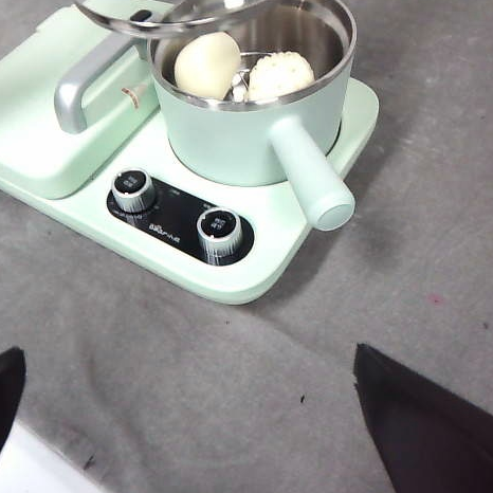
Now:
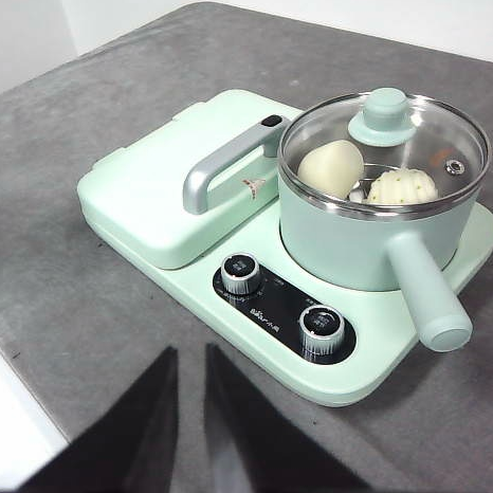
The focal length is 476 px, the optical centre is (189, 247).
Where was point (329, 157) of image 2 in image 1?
[203, 52]
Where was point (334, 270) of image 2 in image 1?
[226, 170]
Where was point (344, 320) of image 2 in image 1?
[240, 218]
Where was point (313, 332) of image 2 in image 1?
[212, 236]
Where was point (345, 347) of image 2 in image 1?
[244, 244]
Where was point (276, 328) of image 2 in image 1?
[177, 239]
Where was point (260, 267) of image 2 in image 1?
[152, 179]
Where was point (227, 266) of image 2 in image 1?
[118, 184]
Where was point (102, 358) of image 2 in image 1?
[5, 303]
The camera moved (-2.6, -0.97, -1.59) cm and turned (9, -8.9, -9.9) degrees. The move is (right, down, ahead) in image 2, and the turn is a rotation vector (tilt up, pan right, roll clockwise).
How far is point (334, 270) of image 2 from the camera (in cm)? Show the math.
Match in image 1: (226, 170)
Lens distortion: small
Without the rotation = (226, 170) rotated by (-9, 8.9, 9.9) degrees = (307, 258)
Parallax in x = 307 - 334 = -27 px
Pixels from centre = 307 - 189 = 118 px
Depth = (focal length · move right - pixels from centre · move ahead) / parallax = (476 · (-2.6) - 118 · (-1.59)) / (-27) = (-1237.6 - (-187.62)) / (-27) = -1049.98 / (-27) = 38.9 cm
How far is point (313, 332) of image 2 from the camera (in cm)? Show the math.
Match in image 1: (212, 236)
Lens distortion: small
Without the rotation = (212, 236) rotated by (-9, 8.9, 9.9) degrees = (283, 322)
Parallax in x = 283 - 313 = -30 px
Pixels from centre = 283 - 189 = 94 px
Depth = (focal length · move right - pixels from centre · move ahead) / parallax = (476 · (-2.6) - 94 · (-1.59)) / (-30) = (-1237.6 - (-149.46)) / (-30) = -1088.14 / (-30) = 36.3 cm
